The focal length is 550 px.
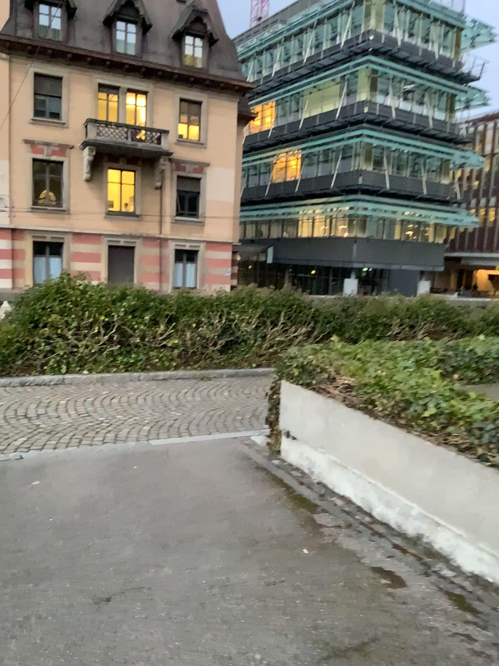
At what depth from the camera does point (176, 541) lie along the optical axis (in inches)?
125

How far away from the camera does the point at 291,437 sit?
14.8ft

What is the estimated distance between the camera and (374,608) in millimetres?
2584

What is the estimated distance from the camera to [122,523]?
3.38 metres

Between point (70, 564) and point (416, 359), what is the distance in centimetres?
277

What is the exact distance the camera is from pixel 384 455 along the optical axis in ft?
11.4

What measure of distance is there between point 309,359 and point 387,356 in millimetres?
606

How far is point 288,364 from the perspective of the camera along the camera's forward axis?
4.53 meters

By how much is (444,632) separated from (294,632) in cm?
67

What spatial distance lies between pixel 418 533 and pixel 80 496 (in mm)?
2193

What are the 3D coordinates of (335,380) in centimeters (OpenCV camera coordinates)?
(64, 40, 406)

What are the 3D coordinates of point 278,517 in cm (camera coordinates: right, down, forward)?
(19, 124, 356)

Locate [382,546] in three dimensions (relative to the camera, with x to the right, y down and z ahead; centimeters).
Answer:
(78, 129, 322)

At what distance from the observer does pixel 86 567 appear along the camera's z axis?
2.86 metres

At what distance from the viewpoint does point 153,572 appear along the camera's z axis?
9.29ft

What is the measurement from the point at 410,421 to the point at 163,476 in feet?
6.27

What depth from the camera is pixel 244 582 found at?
2.76m
